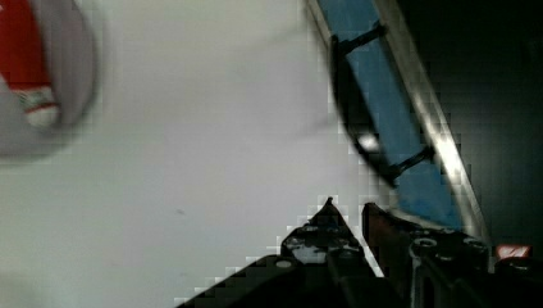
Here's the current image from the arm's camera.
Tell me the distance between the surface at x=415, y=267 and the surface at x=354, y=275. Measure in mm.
approx 50mm

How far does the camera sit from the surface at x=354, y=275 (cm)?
About 9.5cm.

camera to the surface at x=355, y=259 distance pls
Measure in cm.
It's 11.2cm away.

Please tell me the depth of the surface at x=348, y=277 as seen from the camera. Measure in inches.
It's roughly 3.6in from the lens.

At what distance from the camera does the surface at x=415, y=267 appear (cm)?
The surface at x=415, y=267 sits about 13.5cm away.

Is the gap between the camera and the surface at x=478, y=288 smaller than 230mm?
Yes

